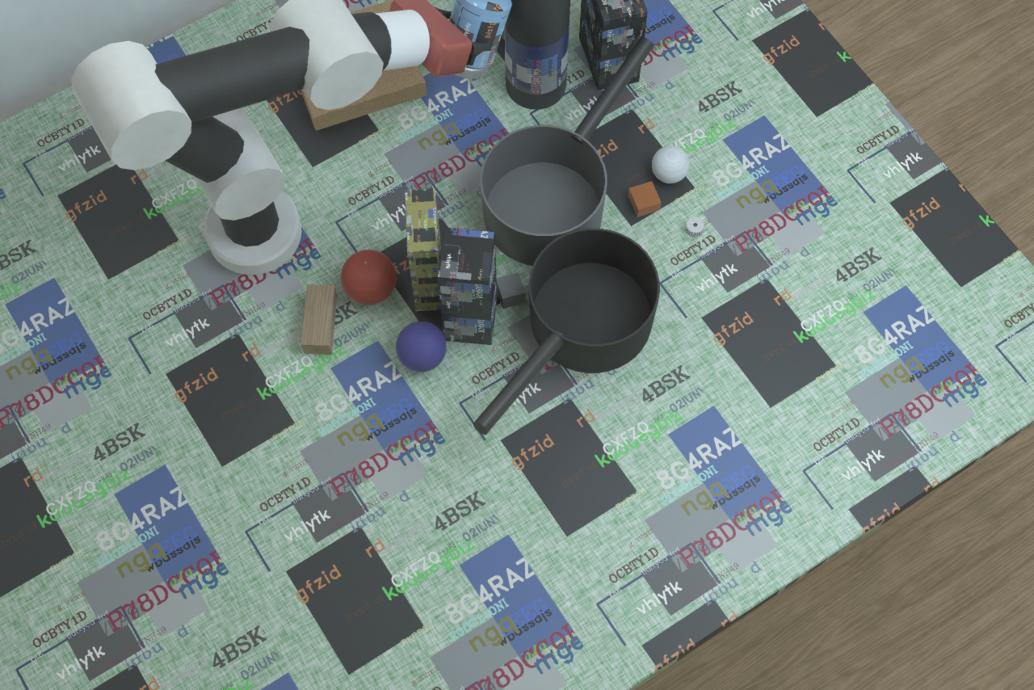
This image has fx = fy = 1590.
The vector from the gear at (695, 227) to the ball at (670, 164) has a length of 0.09 m.
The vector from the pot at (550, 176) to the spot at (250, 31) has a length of 0.50 m.
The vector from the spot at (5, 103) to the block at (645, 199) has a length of 0.93 m.
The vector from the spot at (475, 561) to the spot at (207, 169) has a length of 0.59 m.
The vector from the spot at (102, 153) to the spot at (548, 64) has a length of 0.64 m.
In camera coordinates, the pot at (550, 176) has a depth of 2.23 m.
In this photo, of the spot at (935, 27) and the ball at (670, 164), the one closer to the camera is the ball at (670, 164).
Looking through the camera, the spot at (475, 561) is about 2.01 m away.
